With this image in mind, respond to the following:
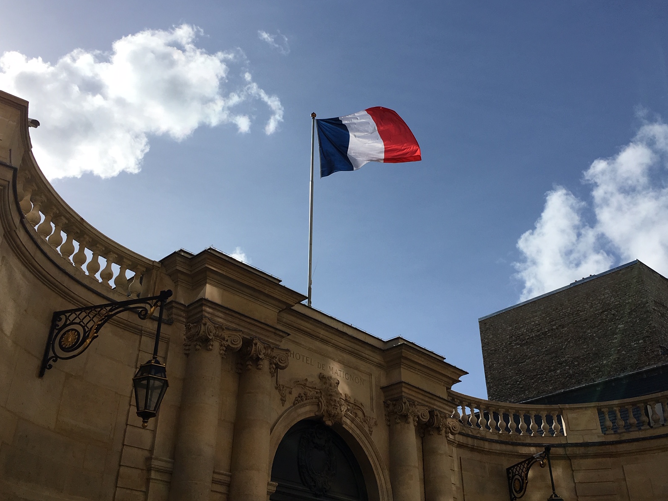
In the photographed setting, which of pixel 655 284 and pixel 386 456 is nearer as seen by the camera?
pixel 386 456

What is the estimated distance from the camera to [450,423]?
1308cm

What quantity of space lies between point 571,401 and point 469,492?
9.88m

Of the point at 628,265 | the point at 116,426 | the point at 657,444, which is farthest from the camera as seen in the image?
the point at 628,265

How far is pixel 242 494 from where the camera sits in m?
9.06

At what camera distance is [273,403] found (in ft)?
34.2

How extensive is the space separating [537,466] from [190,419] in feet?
28.0

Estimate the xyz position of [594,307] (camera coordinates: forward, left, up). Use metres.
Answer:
(26.19, -10.20, -2.24)

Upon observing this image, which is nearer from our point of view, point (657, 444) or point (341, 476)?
point (341, 476)

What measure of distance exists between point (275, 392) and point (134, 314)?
2567 millimetres

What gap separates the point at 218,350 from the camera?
959 centimetres

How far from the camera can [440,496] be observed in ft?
39.9

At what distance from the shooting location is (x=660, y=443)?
13.8 metres

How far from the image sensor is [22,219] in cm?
744

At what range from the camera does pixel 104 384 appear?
859 cm

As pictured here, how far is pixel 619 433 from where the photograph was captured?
1429 centimetres

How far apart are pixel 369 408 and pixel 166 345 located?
13.8ft

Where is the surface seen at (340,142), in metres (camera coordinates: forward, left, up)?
(14.55, -0.15, 2.34)

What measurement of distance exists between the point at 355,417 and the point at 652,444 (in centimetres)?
664

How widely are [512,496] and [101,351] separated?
358 inches

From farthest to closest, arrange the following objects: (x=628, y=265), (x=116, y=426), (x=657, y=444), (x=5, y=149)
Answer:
(x=628, y=265) → (x=657, y=444) → (x=116, y=426) → (x=5, y=149)

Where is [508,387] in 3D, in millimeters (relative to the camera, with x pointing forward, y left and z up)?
(27378, -7061, -5533)

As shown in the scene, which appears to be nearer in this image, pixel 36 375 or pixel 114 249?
pixel 36 375
